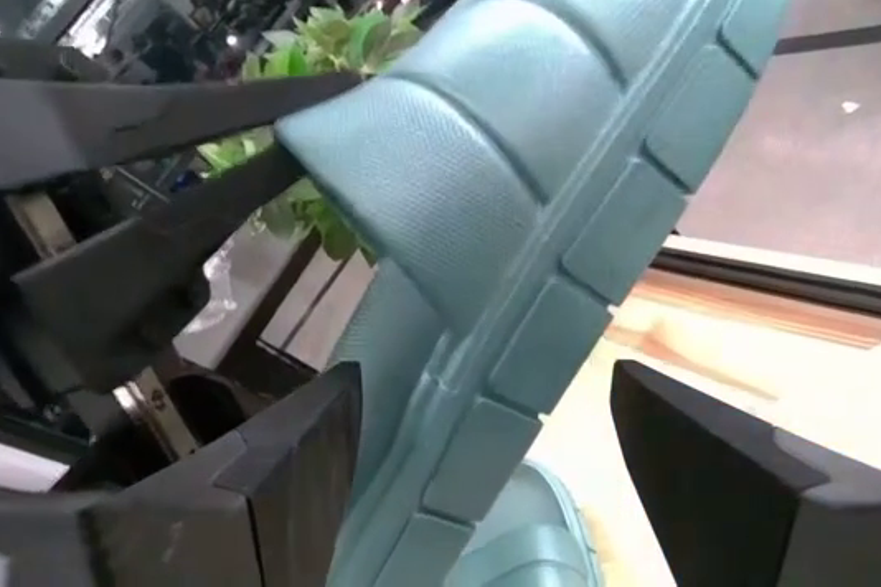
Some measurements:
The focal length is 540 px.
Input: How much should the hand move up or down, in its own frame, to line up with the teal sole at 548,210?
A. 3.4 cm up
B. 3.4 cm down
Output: A
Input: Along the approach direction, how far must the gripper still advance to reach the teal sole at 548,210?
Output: 0.8 cm
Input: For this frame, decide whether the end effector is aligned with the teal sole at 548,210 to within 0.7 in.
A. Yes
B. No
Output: B
